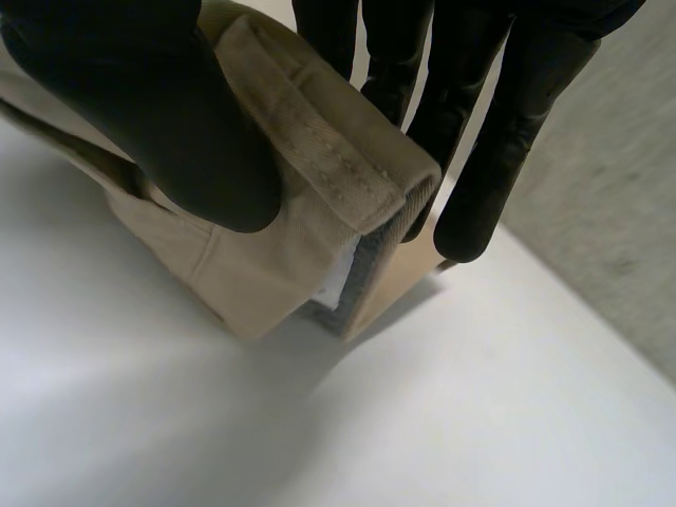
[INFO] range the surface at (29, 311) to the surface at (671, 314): 68 cm
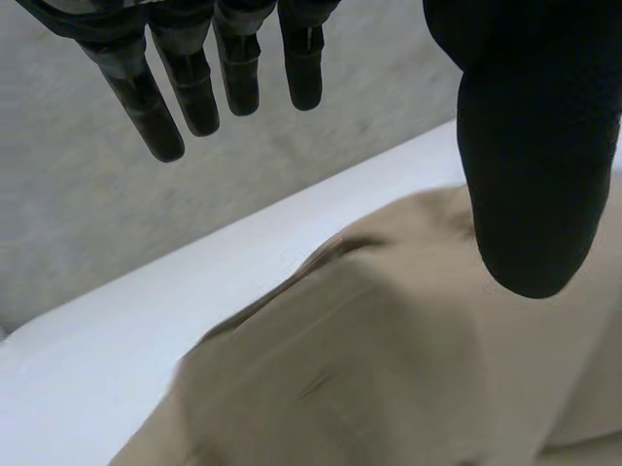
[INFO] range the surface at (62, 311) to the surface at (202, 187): 32 cm
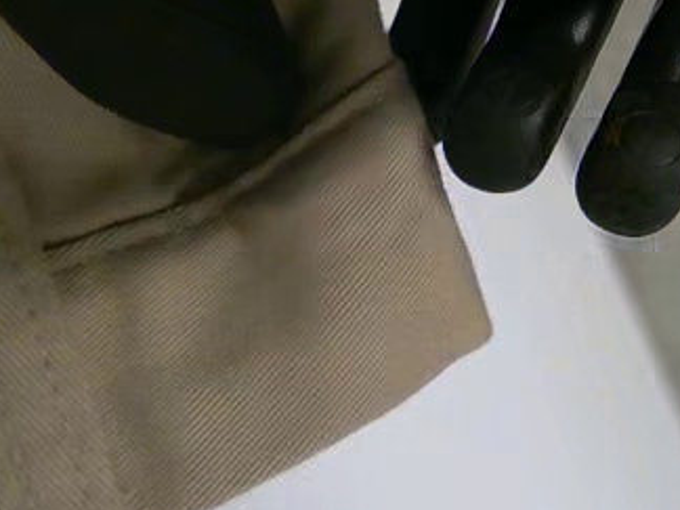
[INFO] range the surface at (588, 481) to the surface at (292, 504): 21 cm
